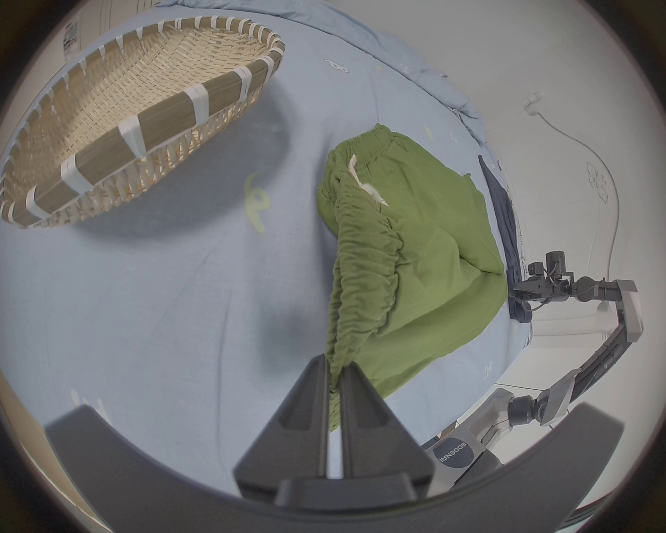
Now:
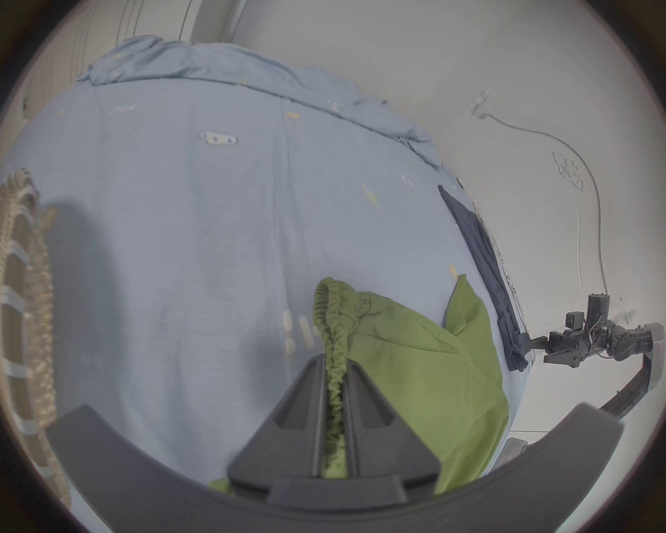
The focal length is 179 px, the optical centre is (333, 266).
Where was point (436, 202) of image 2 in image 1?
[474, 163]
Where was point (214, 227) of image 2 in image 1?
[347, 106]
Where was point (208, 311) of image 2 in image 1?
[347, 135]
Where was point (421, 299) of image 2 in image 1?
hidden
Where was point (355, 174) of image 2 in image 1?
[419, 117]
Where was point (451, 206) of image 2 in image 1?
[486, 174]
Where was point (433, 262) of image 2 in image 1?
hidden
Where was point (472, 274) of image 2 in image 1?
[493, 224]
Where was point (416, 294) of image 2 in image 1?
hidden
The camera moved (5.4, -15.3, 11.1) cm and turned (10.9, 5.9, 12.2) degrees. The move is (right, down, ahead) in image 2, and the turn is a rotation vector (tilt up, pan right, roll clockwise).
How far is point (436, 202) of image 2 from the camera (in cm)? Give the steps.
Same point in image 1: (474, 163)
Lens distortion: too large to triangulate
Estimated depth ≈ 45.3 cm
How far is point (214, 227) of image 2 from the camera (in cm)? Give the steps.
Same point in image 1: (347, 106)
Lens distortion: too large to triangulate
Estimated depth ≈ 13.5 cm
